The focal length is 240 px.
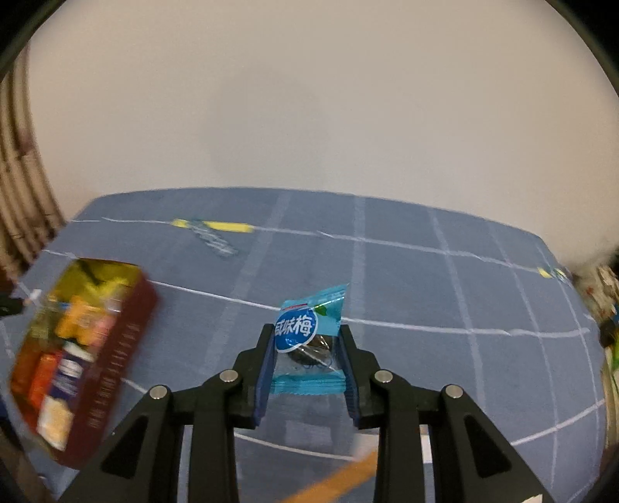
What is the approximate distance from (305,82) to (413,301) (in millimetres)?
337

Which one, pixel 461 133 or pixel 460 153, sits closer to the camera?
pixel 461 133

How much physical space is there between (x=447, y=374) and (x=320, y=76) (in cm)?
40.4

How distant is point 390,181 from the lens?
0.357 metres

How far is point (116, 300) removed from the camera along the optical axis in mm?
203

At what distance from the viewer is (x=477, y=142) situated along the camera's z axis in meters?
0.266

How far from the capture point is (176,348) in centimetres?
19.4

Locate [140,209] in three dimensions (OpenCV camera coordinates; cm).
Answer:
(-34.3, -12.2, 40.1)

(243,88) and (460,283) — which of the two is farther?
(243,88)

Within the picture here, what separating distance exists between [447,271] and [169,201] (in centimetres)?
49.4

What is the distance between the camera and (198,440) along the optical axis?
46 mm

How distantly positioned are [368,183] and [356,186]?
0.022 meters

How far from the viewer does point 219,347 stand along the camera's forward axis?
0.197 metres

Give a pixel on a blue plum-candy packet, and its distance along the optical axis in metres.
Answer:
(296, 329), 0.103 metres

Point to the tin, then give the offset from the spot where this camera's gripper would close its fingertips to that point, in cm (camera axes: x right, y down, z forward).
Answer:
(116, 341), offset (-17.1, 3.0, 2.9)

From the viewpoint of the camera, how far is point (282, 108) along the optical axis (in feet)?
1.027

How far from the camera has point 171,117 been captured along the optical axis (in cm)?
34.0

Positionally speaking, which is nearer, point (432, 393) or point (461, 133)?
point (432, 393)

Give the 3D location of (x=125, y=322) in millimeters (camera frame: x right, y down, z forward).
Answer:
(-167, 51, 172)
